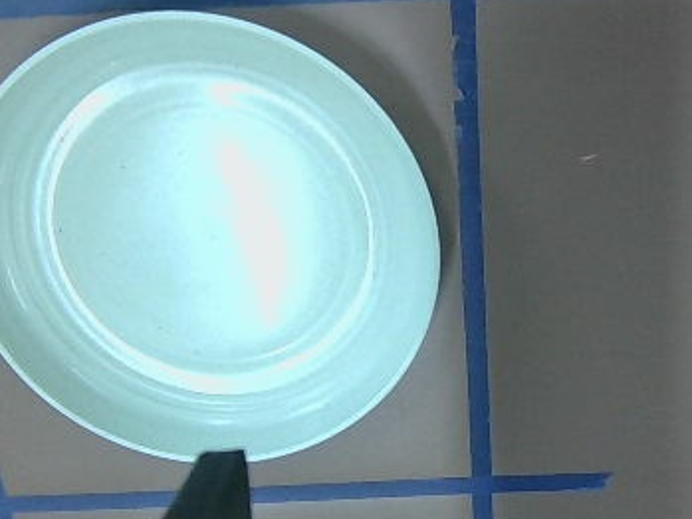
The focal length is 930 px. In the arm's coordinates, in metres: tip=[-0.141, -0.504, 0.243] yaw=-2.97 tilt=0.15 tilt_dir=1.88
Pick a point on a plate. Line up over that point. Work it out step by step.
Plate: pixel (195, 218)
Where the gripper would land: (487, 136)
Gap right in the image: about -0.124 m
Gap up in the image: about -0.032 m
Image right, in the arm's axes = (cos(yaw), sin(yaw)) = (cos(-2.97), sin(-2.97)) = (-0.985, -0.171)
Image up, in the arm's axes = (-sin(yaw), cos(yaw)) = (0.171, -0.985)
Move = gap right * image right + gap up * image up = -0.124 * (-0.985, -0.171) + (-0.032) * (0.171, -0.985) = (0.117, 0.053) m
Target = tip + move = (-0.141, -0.504) + (0.117, 0.053) = (-0.024, -0.451) m
Length of the move = sqrt(0.117^2 + 0.053^2) = 0.128 m
Lined up already (within 0.02 m)? 0.128 >= 0.02, so no
